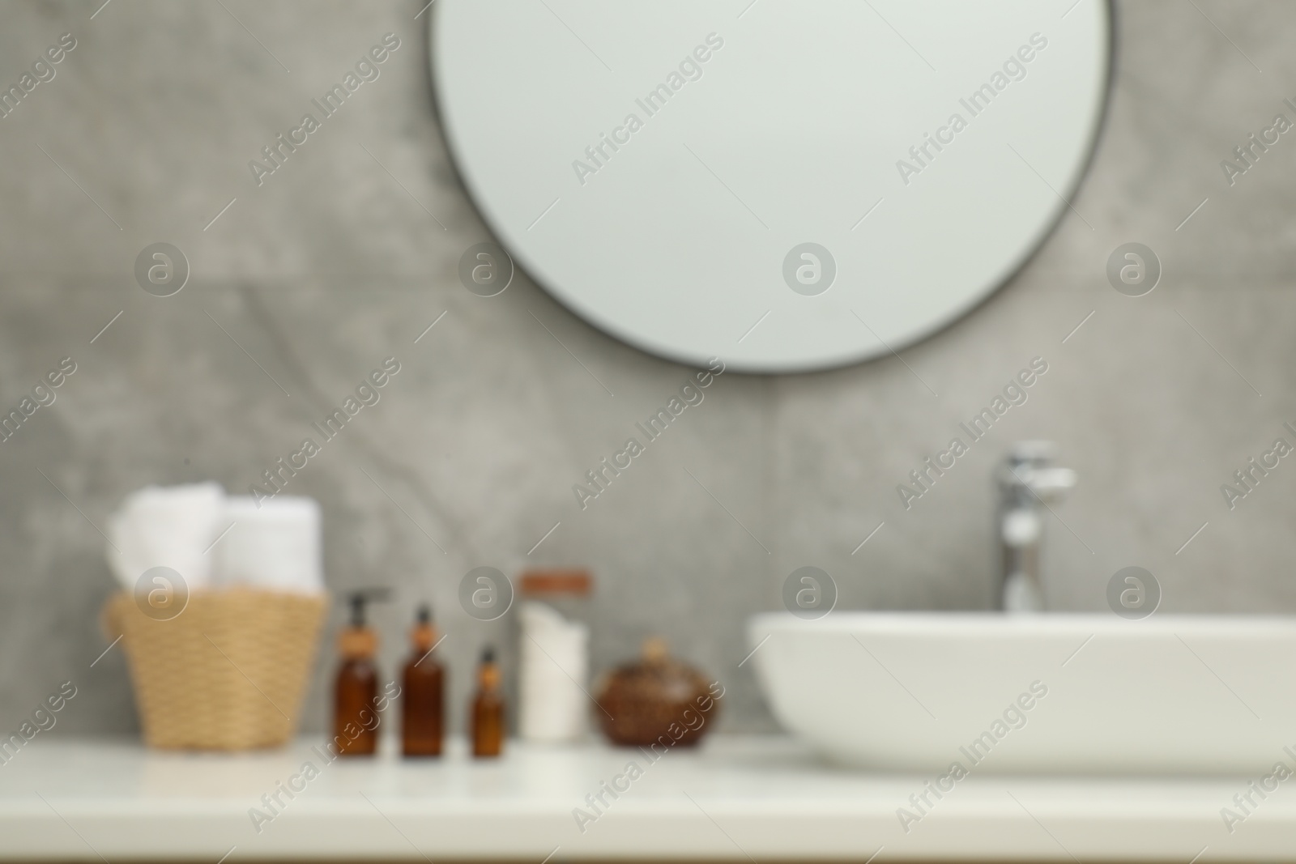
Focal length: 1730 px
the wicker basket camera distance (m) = 1.46
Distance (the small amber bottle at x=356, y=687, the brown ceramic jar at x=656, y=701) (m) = 0.26
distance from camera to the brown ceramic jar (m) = 1.49
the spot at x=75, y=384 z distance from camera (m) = 1.66
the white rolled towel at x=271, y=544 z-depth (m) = 1.50
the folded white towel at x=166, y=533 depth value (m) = 1.48
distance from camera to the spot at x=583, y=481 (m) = 1.66
